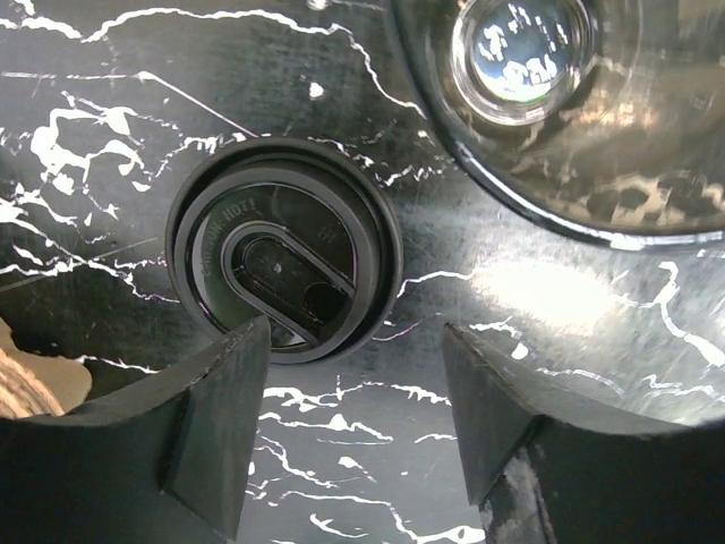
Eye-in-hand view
When you look at this photo, can you tell me which of the two, the spot at pixel (67, 236) or the spot at pixel (255, 321), is positioned farther away from the camera that took it? Answer: the spot at pixel (67, 236)
Distance of the spot at pixel (338, 493) from the lens? Answer: 20.4 cm
How far away from the viewer does the spot at pixel (276, 359) sit? Answer: 17.5 cm
Compute the depth of the spot at pixel (500, 217) in camera coordinates. Answer: 16.2 cm
What's the depth of the spot at pixel (610, 380) in this frame? Answer: 17.9 cm
